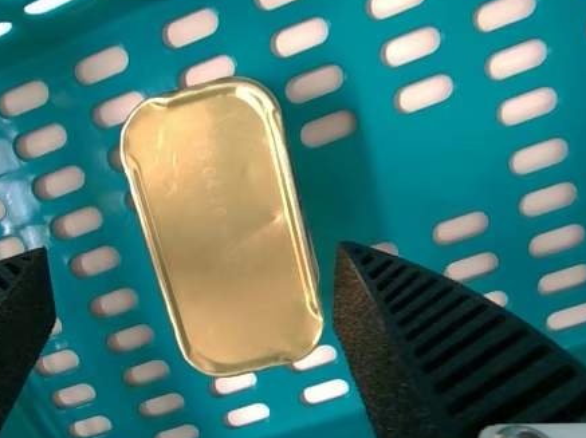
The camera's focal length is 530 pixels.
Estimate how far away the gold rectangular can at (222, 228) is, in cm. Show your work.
Real span: about 9.4 cm
Endpoints: (189, 88), (256, 370)
Apparent span = sqrt((256 - 189)^2 + (370 - 88)^2) = 290 px
Depth = focal length * real span / apparent span = 530 * 9.4 / 290 = 17.2 cm
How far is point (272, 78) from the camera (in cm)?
20.0
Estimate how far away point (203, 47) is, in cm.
19.9
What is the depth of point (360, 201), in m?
0.211
